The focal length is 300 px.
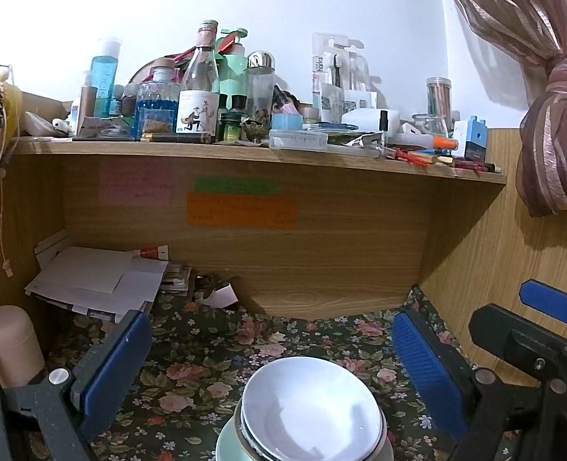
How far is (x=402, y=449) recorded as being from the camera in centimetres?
28.2

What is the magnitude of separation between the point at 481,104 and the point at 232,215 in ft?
1.870

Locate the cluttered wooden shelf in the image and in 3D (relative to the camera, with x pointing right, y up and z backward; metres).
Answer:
(224, 155), at (-0.064, 0.082, -0.315)

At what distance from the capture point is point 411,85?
0.570 meters

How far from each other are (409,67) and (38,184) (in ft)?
2.547

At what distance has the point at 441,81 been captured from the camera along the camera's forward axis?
49.1 centimetres

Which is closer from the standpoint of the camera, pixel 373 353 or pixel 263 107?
pixel 263 107

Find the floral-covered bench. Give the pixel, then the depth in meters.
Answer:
[175,402], 0.350 meters

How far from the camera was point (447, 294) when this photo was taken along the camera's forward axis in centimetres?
55.0

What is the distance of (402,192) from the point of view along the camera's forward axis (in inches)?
23.99

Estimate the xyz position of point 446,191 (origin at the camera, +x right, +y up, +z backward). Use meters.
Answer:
(0.351, 0.082, -0.574)

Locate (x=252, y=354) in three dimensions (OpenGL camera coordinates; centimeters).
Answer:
(-5.2, -21.4, -48.4)

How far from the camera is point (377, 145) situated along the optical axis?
35.7cm

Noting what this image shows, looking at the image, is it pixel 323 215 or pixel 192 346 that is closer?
pixel 192 346

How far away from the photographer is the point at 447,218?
0.567 meters

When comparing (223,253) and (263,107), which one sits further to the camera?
(223,253)

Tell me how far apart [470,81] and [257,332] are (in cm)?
69.7

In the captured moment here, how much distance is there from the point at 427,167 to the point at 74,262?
565 mm

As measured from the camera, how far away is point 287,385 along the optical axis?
1.013 ft
